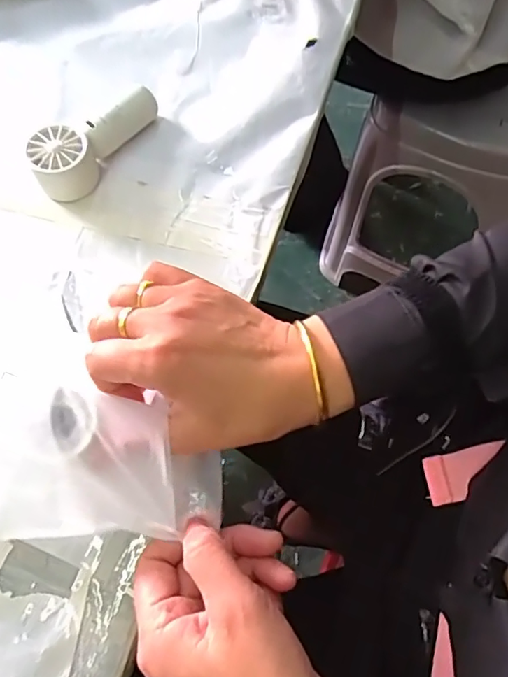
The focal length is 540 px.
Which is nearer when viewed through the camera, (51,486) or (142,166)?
(51,486)

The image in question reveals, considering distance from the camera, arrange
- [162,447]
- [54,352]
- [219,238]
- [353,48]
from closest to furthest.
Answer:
[162,447], [54,352], [219,238], [353,48]

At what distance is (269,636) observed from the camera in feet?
0.800

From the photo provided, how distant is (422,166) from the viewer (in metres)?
0.811

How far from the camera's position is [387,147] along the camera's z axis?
0.819m

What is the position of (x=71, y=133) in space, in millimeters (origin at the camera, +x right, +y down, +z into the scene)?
(-133, -149, 394)

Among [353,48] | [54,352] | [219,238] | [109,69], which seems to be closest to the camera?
[54,352]

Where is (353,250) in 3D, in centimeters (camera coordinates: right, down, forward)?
(19.2, -17.2, 105.0)

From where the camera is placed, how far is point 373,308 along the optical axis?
0.301 m

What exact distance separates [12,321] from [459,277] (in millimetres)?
284

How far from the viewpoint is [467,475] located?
34.8cm

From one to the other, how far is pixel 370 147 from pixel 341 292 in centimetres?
38.6

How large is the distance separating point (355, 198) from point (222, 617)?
831mm

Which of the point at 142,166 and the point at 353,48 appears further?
the point at 353,48

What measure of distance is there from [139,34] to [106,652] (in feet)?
1.553

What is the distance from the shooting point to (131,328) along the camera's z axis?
29.5cm

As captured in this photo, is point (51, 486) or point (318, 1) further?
point (318, 1)

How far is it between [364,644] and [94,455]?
34.2cm

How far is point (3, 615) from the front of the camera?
0.987ft

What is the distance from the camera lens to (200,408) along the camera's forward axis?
281mm

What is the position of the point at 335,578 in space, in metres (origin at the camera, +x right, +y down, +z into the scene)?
(0.077, 0.226, 0.508)

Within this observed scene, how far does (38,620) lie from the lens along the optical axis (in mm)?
300

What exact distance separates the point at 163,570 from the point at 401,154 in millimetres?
712
